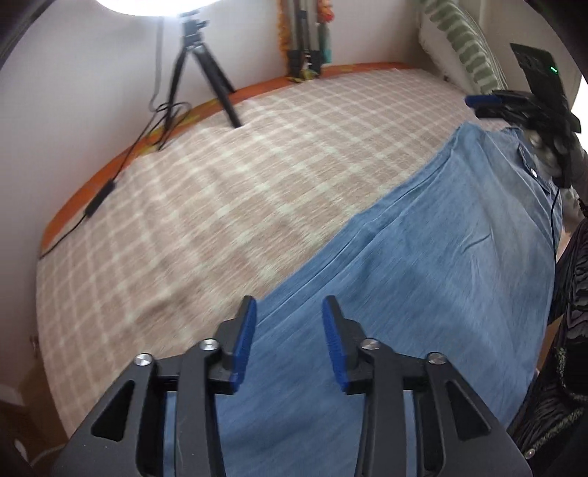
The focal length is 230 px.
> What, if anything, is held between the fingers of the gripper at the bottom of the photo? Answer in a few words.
Nothing; the fingers are open
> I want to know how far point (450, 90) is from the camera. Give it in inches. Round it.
Roughly 18 inches
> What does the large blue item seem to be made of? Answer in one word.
Fabric
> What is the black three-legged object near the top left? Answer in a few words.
A tripod stand
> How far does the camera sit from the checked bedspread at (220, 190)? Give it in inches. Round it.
Roughly 10 inches
